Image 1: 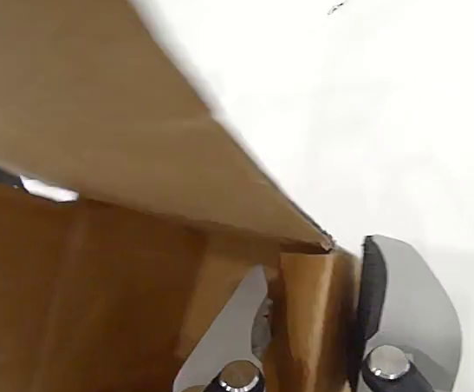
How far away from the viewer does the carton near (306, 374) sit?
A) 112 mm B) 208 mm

A

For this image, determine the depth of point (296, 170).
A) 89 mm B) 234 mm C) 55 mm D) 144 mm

B

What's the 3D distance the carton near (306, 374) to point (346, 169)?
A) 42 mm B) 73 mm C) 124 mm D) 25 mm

C

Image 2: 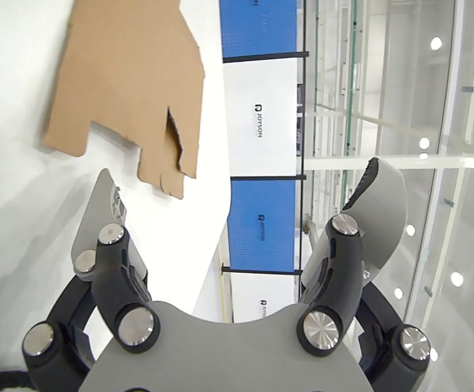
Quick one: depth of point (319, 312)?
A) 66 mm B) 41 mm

A

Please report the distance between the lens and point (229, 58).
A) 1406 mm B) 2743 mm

B

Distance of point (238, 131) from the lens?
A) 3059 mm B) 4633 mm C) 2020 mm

A

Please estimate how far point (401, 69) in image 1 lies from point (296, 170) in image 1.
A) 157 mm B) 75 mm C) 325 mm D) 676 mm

B

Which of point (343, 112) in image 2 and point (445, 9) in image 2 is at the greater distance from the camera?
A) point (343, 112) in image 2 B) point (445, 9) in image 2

A

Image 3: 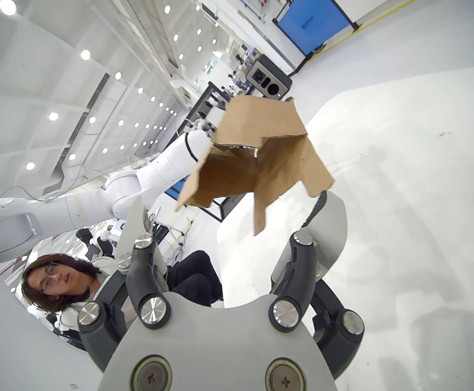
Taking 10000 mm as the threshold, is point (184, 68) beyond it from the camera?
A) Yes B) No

B

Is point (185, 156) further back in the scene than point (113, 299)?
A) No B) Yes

B

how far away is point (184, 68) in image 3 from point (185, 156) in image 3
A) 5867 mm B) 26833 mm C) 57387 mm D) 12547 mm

A

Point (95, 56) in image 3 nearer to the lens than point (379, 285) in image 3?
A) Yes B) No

B

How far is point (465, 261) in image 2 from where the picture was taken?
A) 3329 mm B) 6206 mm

A

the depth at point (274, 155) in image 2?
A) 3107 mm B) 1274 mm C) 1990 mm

A

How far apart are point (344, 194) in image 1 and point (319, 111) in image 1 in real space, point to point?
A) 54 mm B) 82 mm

A

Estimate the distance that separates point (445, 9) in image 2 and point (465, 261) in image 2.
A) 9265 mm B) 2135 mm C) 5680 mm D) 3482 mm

D

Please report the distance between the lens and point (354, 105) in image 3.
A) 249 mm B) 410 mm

B

